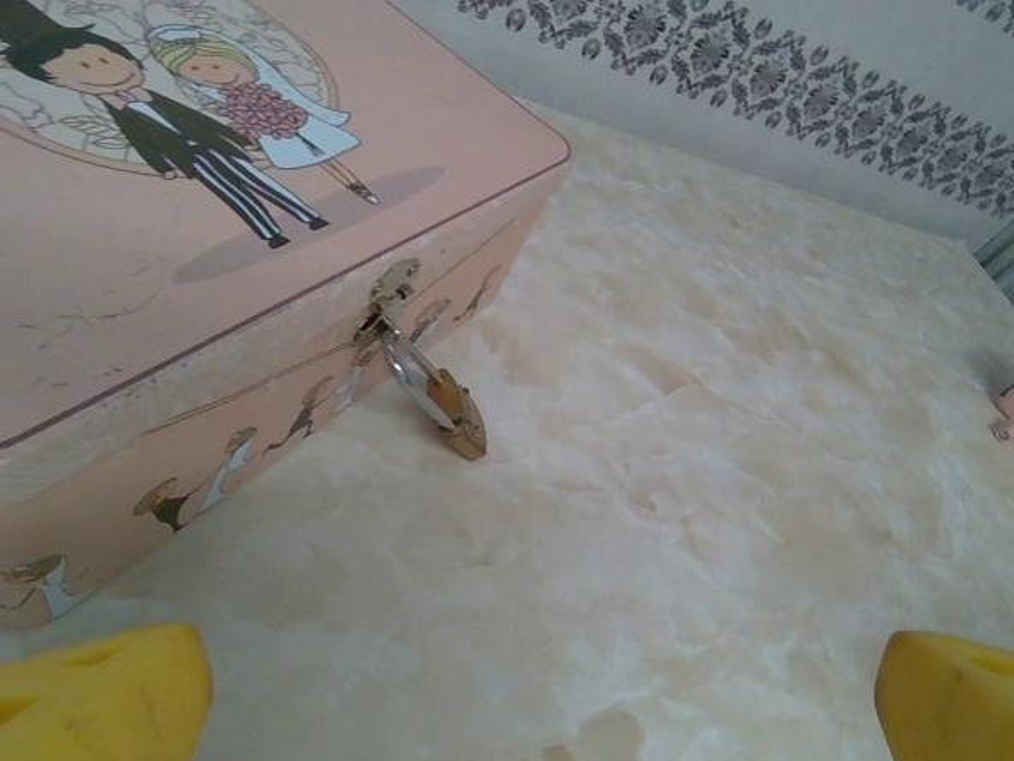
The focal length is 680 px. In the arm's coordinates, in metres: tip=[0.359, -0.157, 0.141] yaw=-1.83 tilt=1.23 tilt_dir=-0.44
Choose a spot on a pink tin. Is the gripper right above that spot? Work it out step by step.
Pink tin: at (257, 189)
Spot straight below the gripper: below the image
Error right in the image: about -0.069 m
Error up in the image: about 0.136 m
Image right, in the arm's axes = (cos(yaw), sin(yaw)) = (cos(-1.83), sin(-1.83)) = (-0.256, -0.967)
Image up, in the arm's axes = (-sin(yaw), cos(yaw)) = (0.967, -0.256)
Move = error right * image right + error up * image up = -0.069 * (-0.256, -0.967) + 0.136 * (0.967, -0.256) = (0.149, 0.032) m
Target = tip + move = (0.359, -0.157) + (0.149, 0.032) = (0.508, -0.125) m
Distance to move = sqrt(0.149^2 + 0.032^2) = 0.152 m
Lined up (within 0.02 m)? 0.152 >= 0.02, so no
